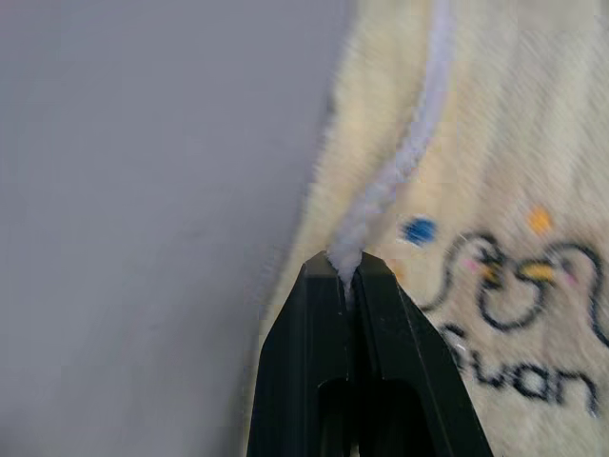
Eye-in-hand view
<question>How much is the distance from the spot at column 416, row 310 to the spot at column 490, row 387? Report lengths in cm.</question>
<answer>4.4 centimetres.</answer>
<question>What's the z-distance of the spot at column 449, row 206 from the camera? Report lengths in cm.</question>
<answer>11.0 centimetres.</answer>
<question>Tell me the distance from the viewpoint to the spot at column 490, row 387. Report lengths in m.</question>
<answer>0.097 metres.</answer>
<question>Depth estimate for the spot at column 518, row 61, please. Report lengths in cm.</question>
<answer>12.2 centimetres.</answer>
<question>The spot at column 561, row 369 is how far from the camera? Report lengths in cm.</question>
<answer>9.2 centimetres.</answer>
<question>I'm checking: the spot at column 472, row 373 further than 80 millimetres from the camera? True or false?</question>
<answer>True.</answer>
